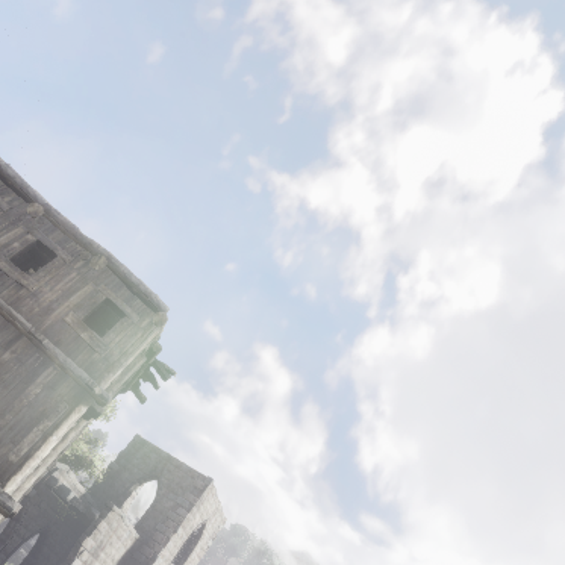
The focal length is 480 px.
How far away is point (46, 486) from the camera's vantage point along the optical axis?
2279 centimetres

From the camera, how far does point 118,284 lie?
13.3 metres

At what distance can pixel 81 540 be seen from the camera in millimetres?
21278

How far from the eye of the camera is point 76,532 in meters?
25.9

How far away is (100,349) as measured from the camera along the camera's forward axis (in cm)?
1222

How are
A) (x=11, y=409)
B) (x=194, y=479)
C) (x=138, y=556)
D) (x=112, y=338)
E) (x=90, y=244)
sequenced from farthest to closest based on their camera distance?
(x=194, y=479) > (x=138, y=556) > (x=90, y=244) > (x=112, y=338) > (x=11, y=409)

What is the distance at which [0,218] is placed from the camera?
12631mm

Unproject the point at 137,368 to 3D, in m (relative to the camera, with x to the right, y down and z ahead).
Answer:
(-4.47, 2.66, 14.79)

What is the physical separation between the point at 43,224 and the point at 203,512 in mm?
21709

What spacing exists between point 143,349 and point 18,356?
3237 millimetres

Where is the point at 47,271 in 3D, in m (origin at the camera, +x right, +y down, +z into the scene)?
(-6.07, -0.25, 12.51)

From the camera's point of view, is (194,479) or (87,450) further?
(194,479)

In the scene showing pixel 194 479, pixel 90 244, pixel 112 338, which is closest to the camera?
pixel 112 338

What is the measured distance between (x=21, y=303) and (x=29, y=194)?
3231mm

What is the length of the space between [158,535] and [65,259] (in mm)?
19383

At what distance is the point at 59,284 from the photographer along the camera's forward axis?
1257 centimetres

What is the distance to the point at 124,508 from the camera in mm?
31320

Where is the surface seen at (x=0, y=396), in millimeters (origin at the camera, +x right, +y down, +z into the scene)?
(-6314, 2557, 10825)

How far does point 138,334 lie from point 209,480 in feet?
59.7

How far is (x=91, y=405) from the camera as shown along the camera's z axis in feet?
40.9

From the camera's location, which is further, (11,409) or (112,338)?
(112,338)

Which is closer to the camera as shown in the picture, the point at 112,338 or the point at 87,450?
the point at 112,338

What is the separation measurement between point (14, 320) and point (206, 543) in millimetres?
24591
